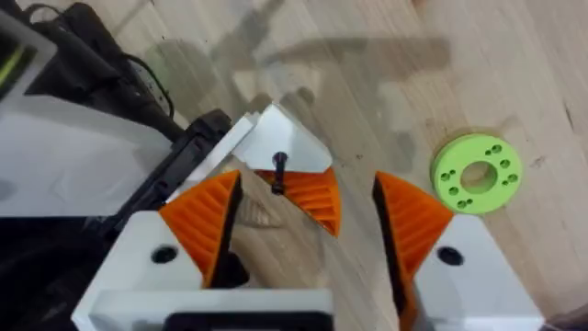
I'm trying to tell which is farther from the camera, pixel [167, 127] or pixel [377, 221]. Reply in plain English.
pixel [377, 221]

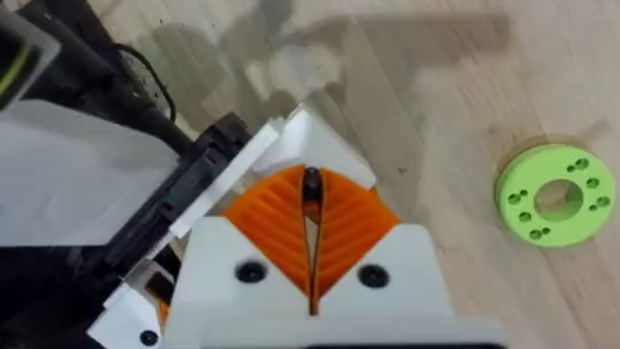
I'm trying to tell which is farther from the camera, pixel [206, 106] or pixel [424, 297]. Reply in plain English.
pixel [206, 106]

